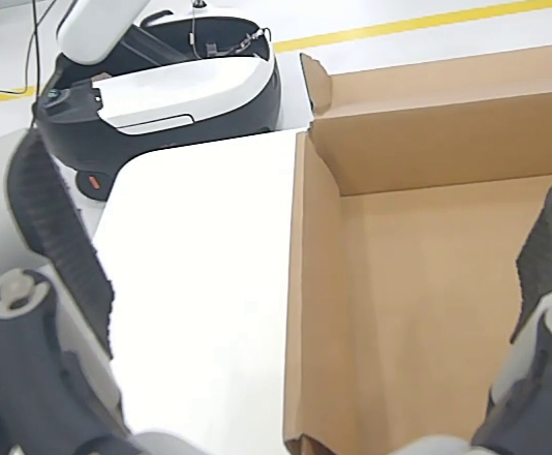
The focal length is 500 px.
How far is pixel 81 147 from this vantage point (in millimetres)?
1370

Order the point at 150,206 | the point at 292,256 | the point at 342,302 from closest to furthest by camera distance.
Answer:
1. the point at 292,256
2. the point at 342,302
3. the point at 150,206

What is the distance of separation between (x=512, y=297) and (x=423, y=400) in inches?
3.36

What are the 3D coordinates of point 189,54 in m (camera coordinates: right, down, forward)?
(-0.284, -0.565, 1.569)

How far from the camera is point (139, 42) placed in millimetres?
1430

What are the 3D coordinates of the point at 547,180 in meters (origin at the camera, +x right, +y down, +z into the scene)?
(0.201, -0.034, 0.354)

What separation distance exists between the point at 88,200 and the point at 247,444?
1.39 metres

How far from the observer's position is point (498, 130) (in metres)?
0.34

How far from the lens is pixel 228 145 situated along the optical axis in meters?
0.47

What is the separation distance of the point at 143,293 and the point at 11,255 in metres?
0.30

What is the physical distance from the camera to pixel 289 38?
6.799 ft

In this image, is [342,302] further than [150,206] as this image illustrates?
No

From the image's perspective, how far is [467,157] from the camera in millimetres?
356

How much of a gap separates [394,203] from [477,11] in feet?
6.30

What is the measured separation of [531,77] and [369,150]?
0.28m

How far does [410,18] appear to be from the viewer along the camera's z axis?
1.98 metres

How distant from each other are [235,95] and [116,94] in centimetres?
33.6

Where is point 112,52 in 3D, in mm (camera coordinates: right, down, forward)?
(-489, -518, 1422)

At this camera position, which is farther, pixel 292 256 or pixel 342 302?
pixel 342 302

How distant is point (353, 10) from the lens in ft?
6.93

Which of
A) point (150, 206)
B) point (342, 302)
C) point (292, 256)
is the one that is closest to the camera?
point (292, 256)

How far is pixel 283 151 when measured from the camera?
0.45m
